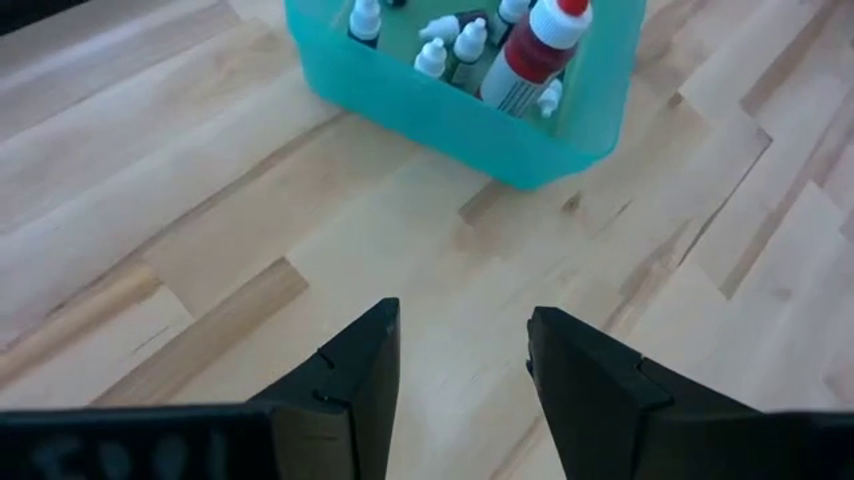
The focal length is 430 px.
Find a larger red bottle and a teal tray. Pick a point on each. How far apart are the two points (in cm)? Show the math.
Larger red bottle: pixel (538, 51), depth ≈ 21.8 cm
Teal tray: pixel (526, 151), depth ≈ 23.5 cm
Gap in the image plane ≈ 4.7 cm
Depth gap = 23.5 - 21.8 = 1.7 cm
Distance = sqrt(gap in the image plane^2 + depth gap^2) = sqrt(4.7^2 + 1.7^2) = 5.0 cm
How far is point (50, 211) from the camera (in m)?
0.212
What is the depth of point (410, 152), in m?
0.271
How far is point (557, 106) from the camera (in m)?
0.296
